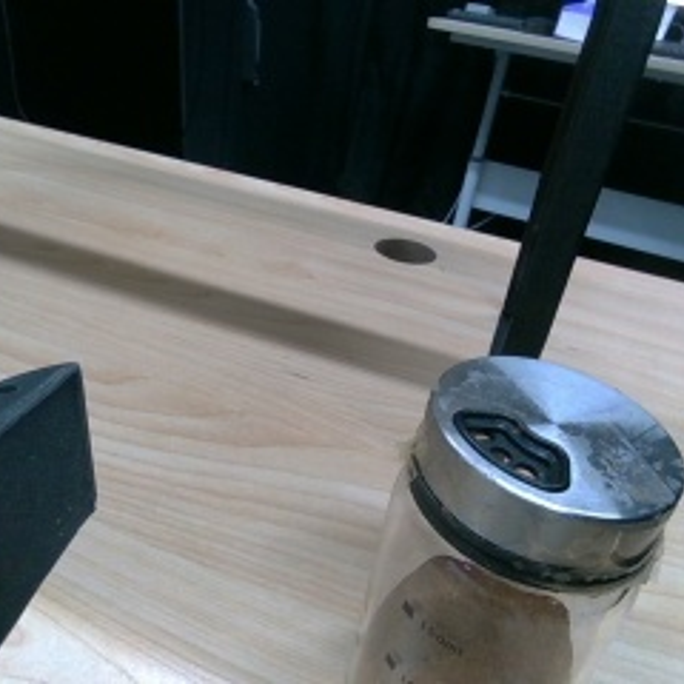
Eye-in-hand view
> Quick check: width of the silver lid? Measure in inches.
approximately 2.0 in
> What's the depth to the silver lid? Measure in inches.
approximately 4.9 in
